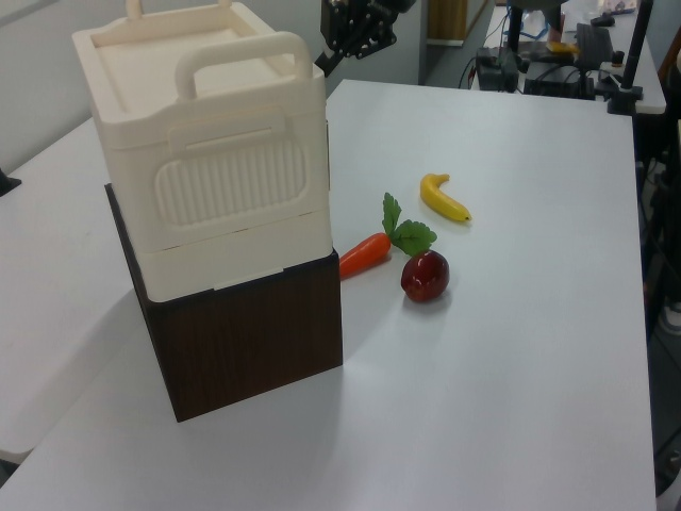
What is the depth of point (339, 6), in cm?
78.4
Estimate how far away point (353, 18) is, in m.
0.80
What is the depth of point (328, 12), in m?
0.78
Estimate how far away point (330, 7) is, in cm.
77.7
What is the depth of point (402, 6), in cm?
78.1
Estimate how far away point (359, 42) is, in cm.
82.9
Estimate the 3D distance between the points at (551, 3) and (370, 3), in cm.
21.7
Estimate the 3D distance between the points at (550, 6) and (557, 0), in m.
0.01
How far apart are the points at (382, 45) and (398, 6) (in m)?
0.08
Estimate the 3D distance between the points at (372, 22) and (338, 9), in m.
0.05
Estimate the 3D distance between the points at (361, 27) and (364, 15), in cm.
1.8
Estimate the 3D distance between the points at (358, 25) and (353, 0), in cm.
3.3
